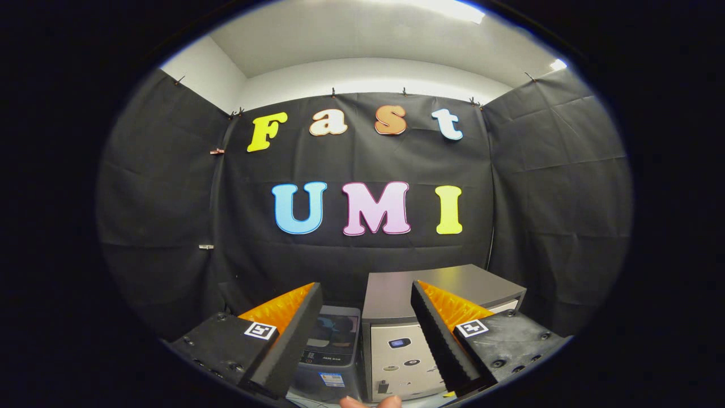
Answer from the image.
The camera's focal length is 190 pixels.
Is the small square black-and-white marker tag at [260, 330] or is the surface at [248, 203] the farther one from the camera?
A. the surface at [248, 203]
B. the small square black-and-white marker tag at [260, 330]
A. the surface at [248, 203]
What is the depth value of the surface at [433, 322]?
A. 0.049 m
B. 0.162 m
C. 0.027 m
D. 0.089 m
D. 0.089 m
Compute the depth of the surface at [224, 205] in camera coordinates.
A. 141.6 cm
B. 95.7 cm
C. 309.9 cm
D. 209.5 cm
B. 95.7 cm
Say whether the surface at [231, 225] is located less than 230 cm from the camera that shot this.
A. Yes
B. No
A. Yes
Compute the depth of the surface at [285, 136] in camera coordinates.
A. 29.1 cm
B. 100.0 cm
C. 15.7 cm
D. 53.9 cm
B. 100.0 cm
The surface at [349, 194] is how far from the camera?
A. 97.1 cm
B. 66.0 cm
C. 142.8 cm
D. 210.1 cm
A. 97.1 cm
